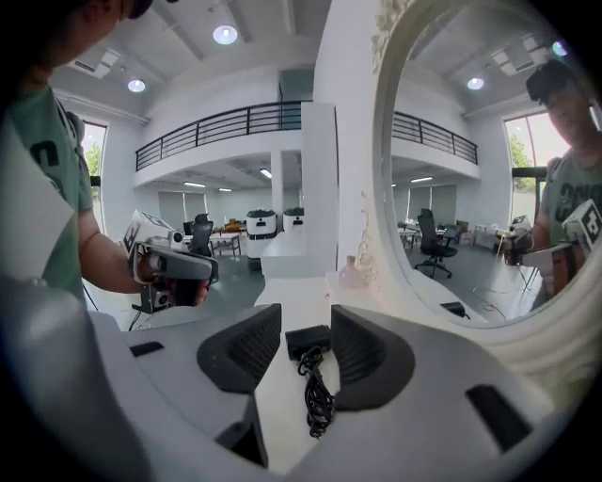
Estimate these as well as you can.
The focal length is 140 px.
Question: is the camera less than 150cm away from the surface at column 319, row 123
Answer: yes

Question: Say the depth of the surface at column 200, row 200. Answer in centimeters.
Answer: 539.9cm

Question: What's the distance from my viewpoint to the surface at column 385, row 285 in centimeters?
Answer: 34.0cm

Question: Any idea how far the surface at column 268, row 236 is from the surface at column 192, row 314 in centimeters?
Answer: 170.6cm

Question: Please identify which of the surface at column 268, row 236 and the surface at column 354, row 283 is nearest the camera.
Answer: the surface at column 354, row 283

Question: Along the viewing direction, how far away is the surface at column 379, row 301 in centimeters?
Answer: 37.3cm

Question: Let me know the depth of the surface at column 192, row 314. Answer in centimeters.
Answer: 132.4cm

